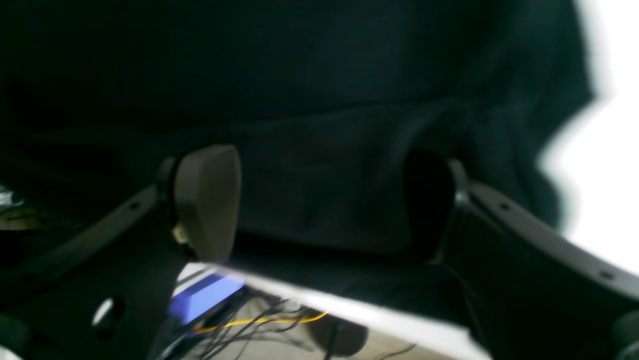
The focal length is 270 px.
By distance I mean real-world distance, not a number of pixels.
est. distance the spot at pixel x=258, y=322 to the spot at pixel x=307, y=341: 19.6 centimetres
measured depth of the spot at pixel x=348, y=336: 97.1 centimetres
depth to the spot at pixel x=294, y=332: 102.3 centimetres
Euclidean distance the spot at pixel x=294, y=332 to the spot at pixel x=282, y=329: 4.7 centimetres
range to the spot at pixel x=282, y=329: 103.0 centimetres
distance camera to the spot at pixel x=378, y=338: 97.4 centimetres
